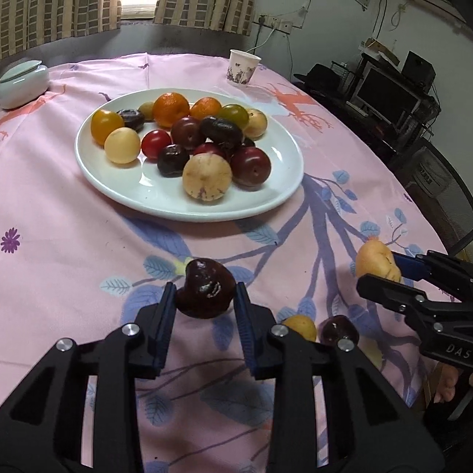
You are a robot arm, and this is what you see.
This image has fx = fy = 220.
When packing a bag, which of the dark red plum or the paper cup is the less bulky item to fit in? The dark red plum.
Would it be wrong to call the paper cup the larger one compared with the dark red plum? No.
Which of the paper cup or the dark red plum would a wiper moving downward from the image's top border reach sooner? The paper cup.
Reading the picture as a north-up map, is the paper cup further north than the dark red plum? Yes.
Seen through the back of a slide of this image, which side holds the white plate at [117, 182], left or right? Right.
